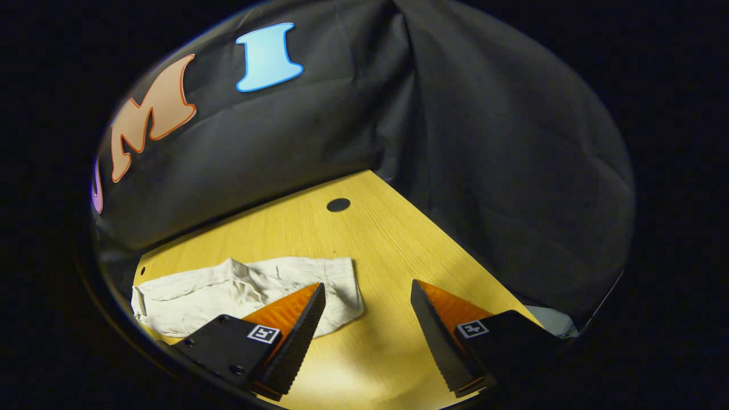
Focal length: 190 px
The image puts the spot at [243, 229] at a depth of 0.39 meters.
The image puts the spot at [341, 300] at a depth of 0.21 meters.
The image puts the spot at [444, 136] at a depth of 0.49 meters.
